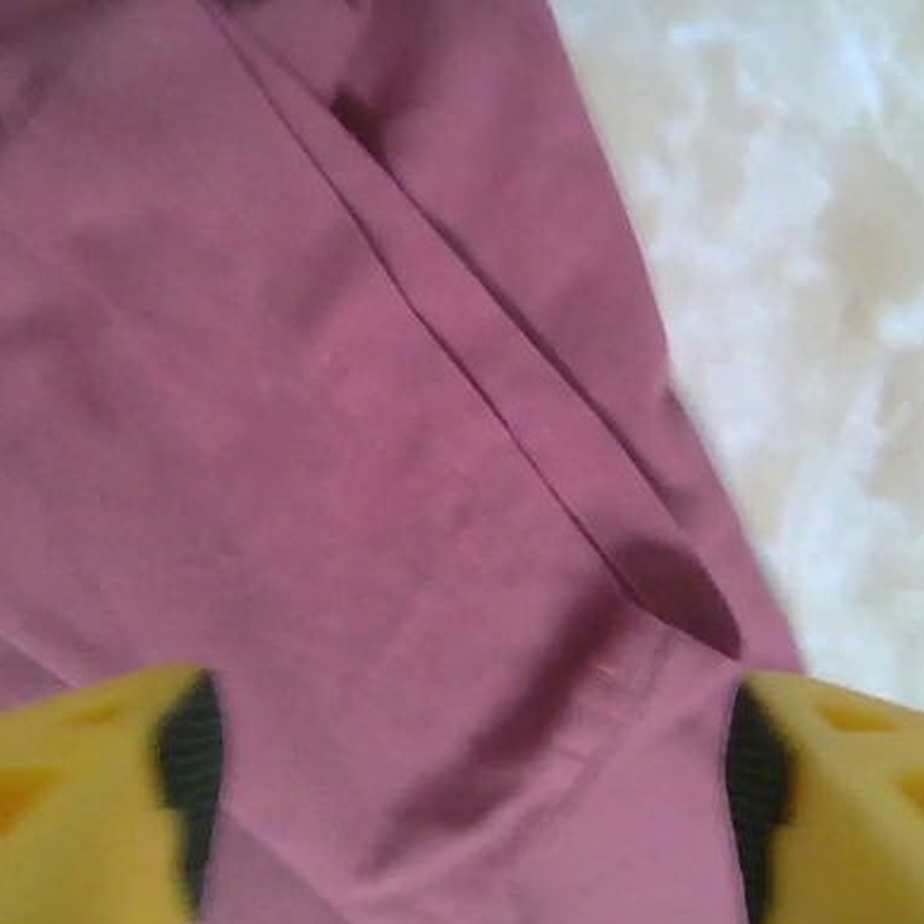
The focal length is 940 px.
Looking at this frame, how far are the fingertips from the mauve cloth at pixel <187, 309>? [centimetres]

10.9

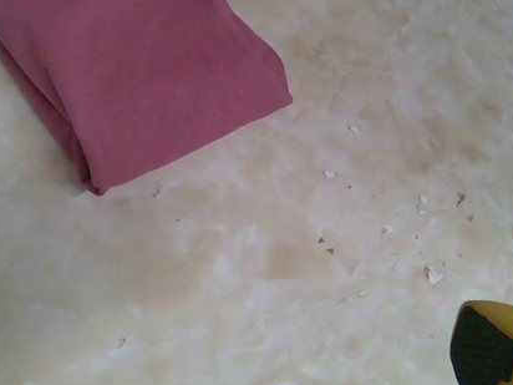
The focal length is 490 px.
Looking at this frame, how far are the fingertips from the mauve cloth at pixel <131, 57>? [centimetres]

24.6

